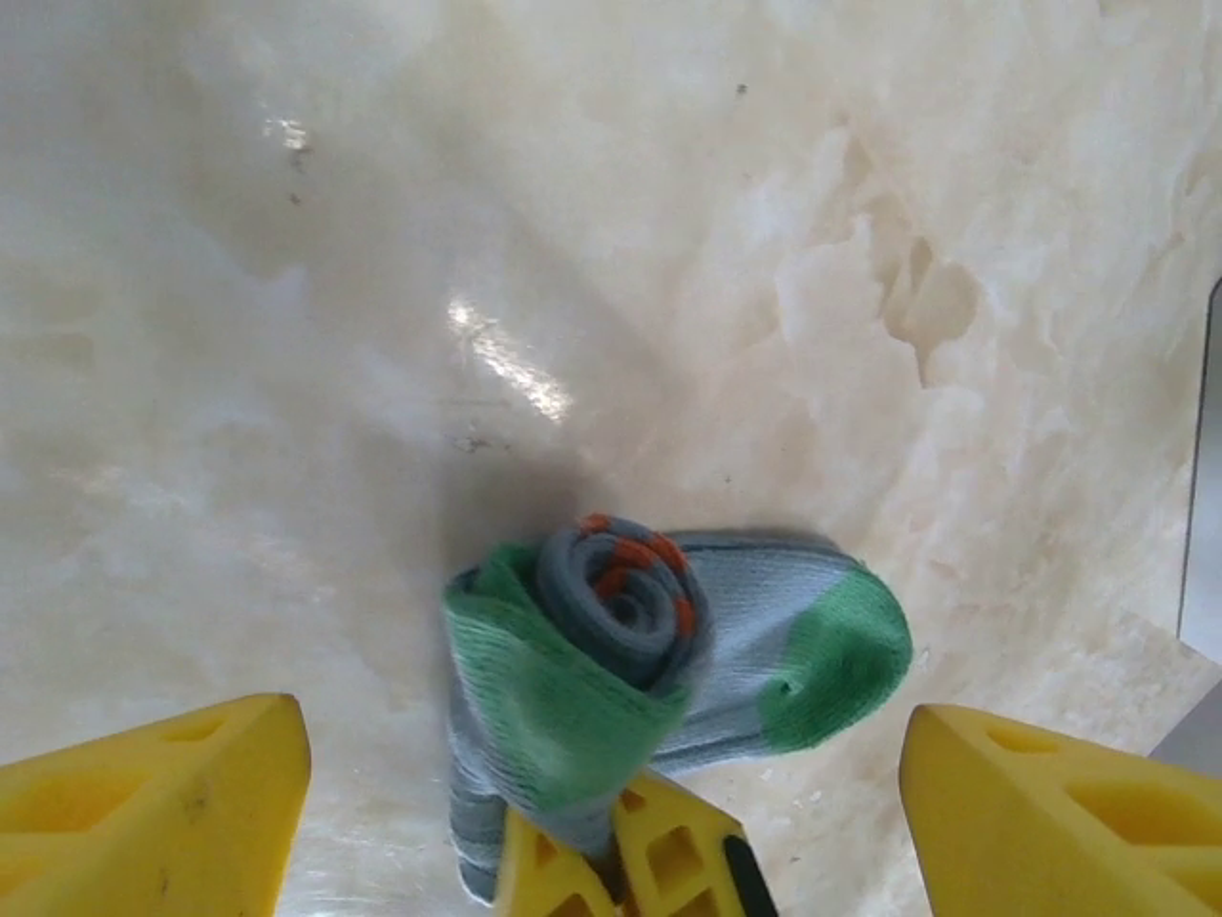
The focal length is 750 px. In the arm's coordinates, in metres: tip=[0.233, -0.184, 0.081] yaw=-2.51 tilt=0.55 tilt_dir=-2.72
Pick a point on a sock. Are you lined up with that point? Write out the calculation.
Sock: pixel (587, 639)
Where the gripper would land: (419, 476)
Gap right in the image ≈ 0.015 m
Gap up in the image ≈ -0.017 m
Image right, in the arm's axes = (cos(yaw), sin(yaw)) = (cos(-2.51), sin(-2.51)) = (-0.807, -0.590)
Image up, in the arm's axes = (-sin(yaw), cos(yaw)) = (0.590, -0.807)
Move = gap right × image right + gap up × image up = 0.015 × (-0.807, -0.590) + (-0.017) × (0.590, -0.807) = (-0.022, 0.005) m
Goal = tip + move = (0.233, -0.184) + (-0.022, 0.005) = (0.211, -0.179) m
Distance to move = √((-0.022)² + 0.005²) = 0.023 m
Lined up (within 0.02 m)? 0.023 ≥ 0.02, so no
